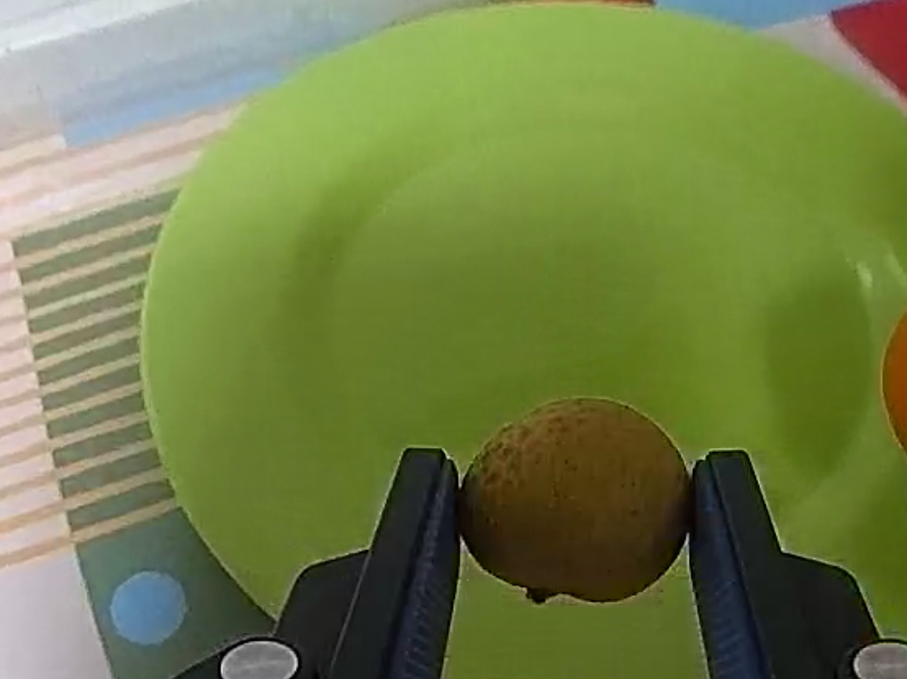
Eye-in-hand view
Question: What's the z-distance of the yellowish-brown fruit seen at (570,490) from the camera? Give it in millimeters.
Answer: 112

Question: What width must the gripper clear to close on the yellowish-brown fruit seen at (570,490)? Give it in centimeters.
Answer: 3

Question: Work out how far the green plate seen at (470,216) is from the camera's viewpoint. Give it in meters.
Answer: 0.26

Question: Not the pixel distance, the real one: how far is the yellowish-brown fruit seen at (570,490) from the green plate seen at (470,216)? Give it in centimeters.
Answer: 16

